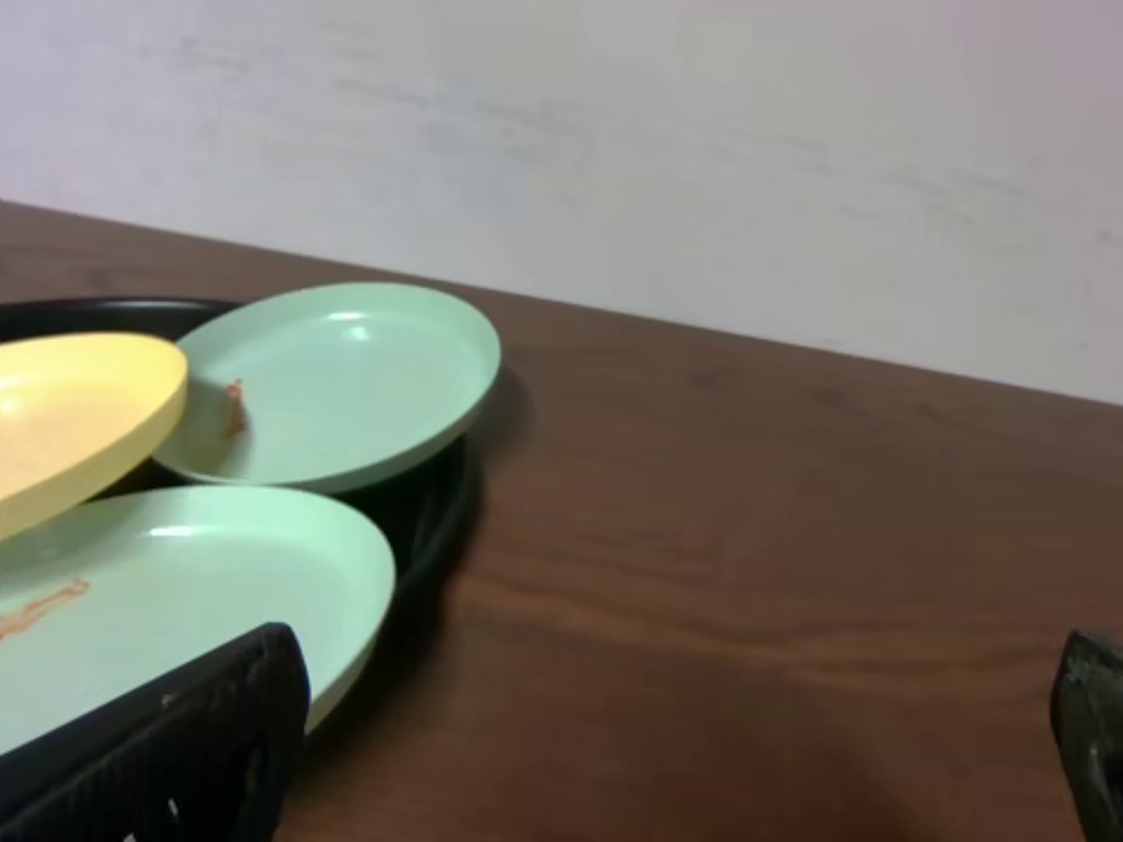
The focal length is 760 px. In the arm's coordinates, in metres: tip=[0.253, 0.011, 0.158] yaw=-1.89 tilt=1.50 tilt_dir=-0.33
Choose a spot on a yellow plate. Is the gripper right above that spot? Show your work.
Yellow plate: pixel (24, 433)
Going straight down, the gripper lands: below the image
Error right in the image: about -0.288 m
Error up in the image: about 0.234 m
Image right, in the arm's axes = (cos(yaw), sin(yaw)) = (cos(-1.89), sin(-1.89)) = (-0.314, -0.949)
Image up, in the arm's axes = (-sin(yaw), cos(yaw)) = (0.949, -0.314)
Move = error right * image right + error up * image up = -0.288 * (-0.314, -0.949) + 0.234 * (0.949, -0.314) = (0.312, 0.200) m
Goal = tip + move = (0.253, 0.011) + (0.312, 0.200) = (0.565, 0.211) m
Distance to move = sqrt(0.312^2 + 0.200^2) = 0.371 m
Lined up (within 0.02 m)? 0.371 >= 0.02, so no
